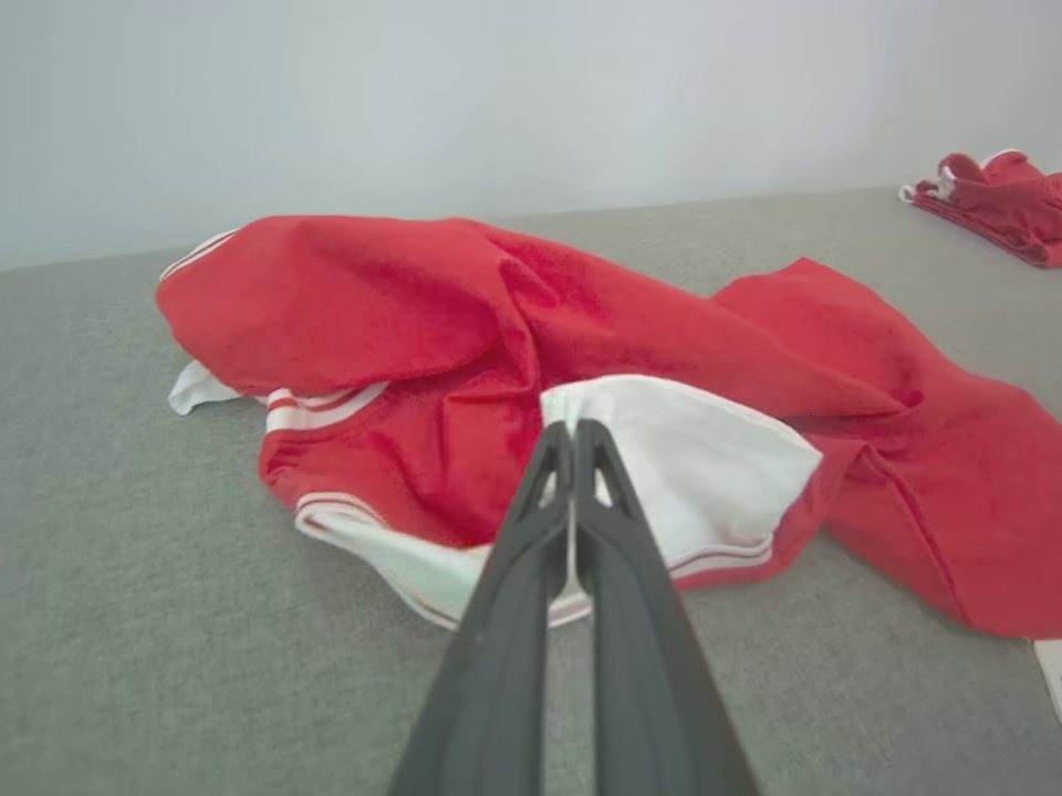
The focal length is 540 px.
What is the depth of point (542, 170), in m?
0.567
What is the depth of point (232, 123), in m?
0.432
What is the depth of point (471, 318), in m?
0.222
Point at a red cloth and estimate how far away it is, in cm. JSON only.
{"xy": [1031, 208], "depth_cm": 44.7}
